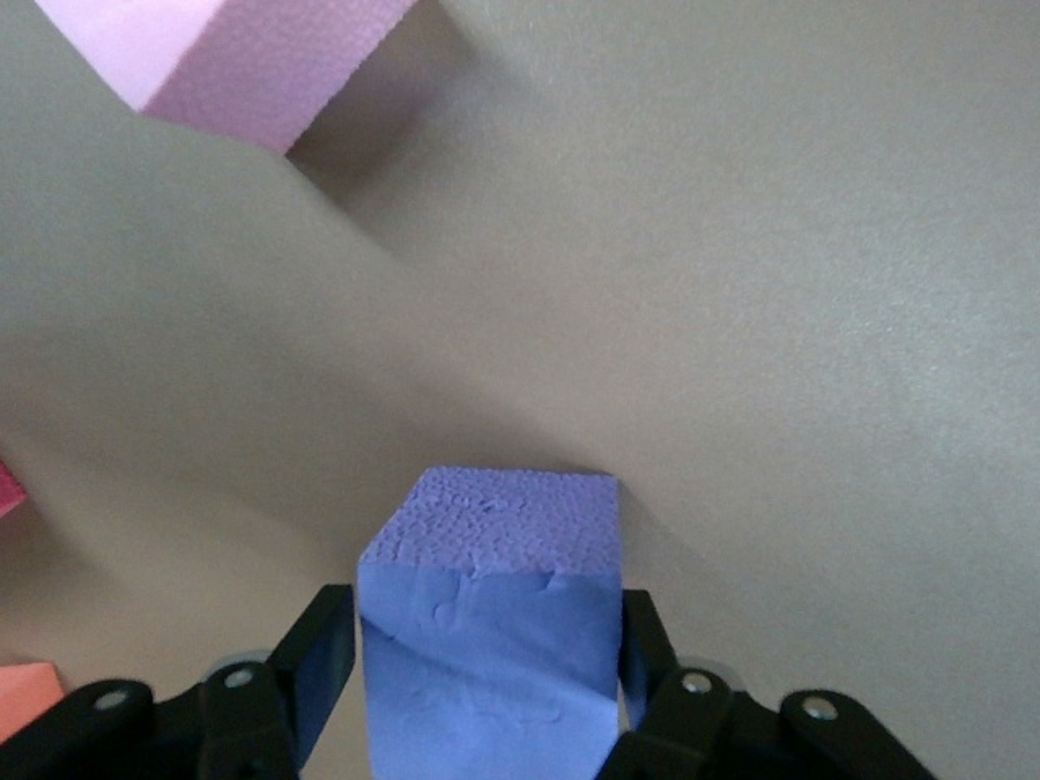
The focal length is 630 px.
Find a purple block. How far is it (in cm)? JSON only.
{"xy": [489, 584], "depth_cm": 13.2}
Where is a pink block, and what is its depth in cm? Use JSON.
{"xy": [239, 69], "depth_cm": 13.0}
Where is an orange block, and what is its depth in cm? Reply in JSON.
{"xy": [30, 689], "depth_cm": 22.3}
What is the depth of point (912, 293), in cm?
16.5
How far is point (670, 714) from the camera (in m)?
0.102
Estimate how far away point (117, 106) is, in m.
0.179
